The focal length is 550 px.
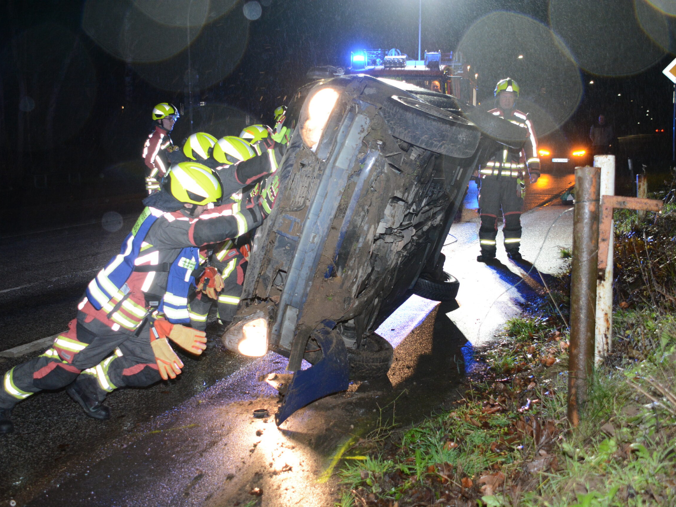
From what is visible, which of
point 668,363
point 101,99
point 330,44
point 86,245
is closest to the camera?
point 668,363

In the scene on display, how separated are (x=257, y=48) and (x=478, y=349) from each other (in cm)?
3418

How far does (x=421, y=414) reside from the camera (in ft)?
10.3

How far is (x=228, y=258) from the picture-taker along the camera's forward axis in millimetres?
4527

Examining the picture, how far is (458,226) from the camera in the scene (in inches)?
342

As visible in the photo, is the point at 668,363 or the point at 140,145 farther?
the point at 140,145

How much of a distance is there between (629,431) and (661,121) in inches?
1610

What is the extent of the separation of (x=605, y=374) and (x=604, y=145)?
10.8m

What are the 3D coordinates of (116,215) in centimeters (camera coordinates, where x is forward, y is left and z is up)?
(1154, 461, 79)

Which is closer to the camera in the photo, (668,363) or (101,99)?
(668,363)

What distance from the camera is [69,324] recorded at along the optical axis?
3150 mm

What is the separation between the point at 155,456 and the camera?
111 inches

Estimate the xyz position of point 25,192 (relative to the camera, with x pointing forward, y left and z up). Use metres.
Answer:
(15.40, 8.69, 1.70)

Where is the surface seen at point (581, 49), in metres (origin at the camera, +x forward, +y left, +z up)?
(46.65, -20.53, 17.28)

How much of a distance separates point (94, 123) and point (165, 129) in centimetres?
2090

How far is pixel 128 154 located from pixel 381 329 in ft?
80.1

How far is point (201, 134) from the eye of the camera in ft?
15.4

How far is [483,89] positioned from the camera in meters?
18.1

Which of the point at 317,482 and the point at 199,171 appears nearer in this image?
the point at 317,482

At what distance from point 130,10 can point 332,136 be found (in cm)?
2309

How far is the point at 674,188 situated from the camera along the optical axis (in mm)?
7094

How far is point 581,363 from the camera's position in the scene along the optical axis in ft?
7.54

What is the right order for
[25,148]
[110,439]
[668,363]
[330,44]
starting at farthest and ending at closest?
[330,44] → [25,148] → [110,439] → [668,363]
